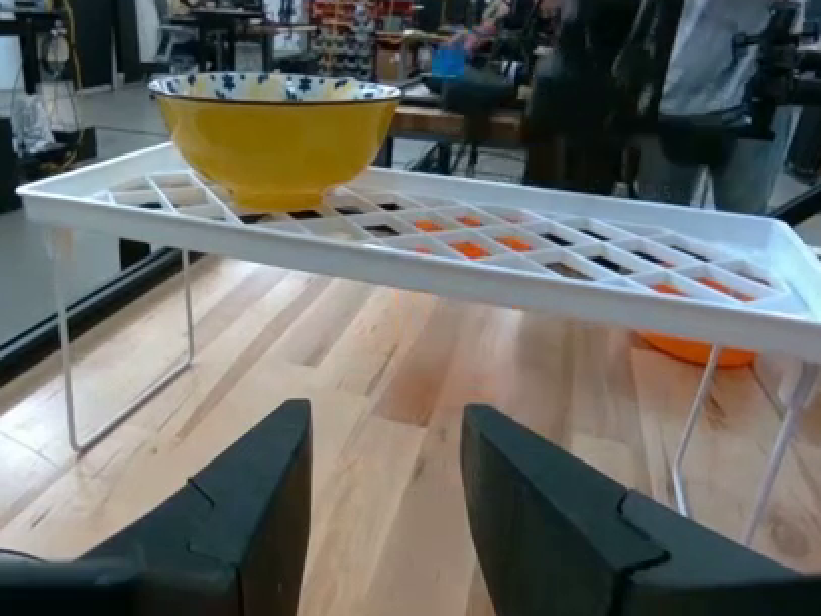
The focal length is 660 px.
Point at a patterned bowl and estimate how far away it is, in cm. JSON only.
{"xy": [279, 134], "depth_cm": 27.7}
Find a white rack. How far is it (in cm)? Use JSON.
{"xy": [573, 255], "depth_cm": 26.5}
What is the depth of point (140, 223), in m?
0.29
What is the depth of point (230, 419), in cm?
41.6
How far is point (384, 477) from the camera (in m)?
0.37
